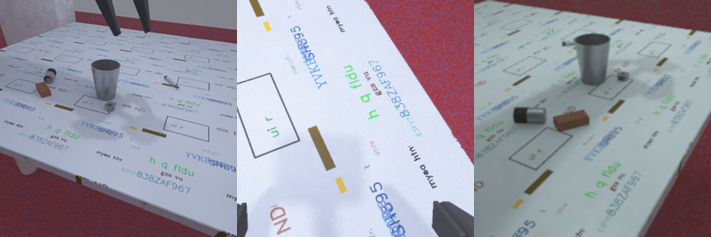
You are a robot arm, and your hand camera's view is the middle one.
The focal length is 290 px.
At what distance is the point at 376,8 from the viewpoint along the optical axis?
1335 mm

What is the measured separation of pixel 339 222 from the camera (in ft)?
1.160

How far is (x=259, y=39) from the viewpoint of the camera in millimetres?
434

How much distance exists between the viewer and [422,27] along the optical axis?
133.9 cm

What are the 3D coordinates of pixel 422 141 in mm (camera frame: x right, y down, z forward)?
(91, 31, 420)

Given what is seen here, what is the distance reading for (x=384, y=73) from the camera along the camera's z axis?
1.489 feet

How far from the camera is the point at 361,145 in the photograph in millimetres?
399

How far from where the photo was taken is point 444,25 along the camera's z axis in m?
1.371

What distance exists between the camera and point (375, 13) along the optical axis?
1321 mm

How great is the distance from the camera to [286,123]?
38.9 centimetres

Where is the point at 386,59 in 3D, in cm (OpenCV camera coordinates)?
(4.7, -9.3, 46.5)

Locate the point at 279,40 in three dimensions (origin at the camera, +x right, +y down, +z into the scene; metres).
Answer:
(-0.118, -0.122, 0.440)
